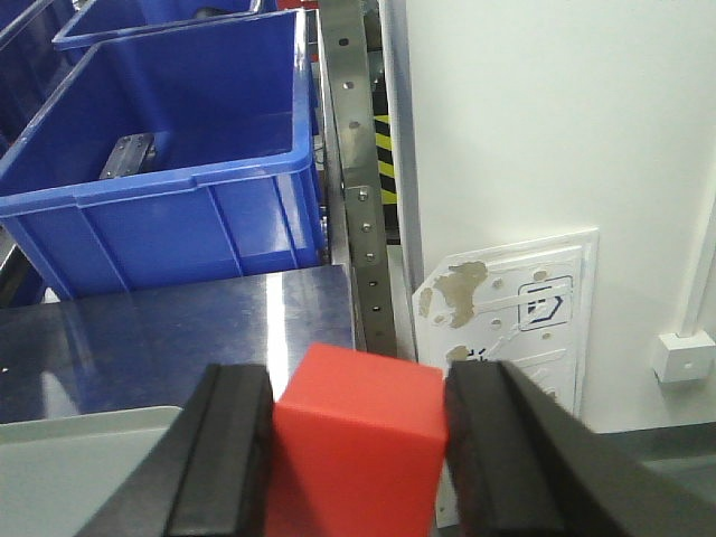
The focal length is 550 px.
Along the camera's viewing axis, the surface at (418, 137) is 33.1 inches out.
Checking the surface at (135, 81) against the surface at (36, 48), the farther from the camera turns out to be the surface at (36, 48).
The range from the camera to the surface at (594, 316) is 40.0 inches.
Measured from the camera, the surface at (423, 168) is 34.1 inches away.
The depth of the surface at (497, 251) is 36.0 inches.
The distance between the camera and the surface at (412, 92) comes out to 31.6 inches.
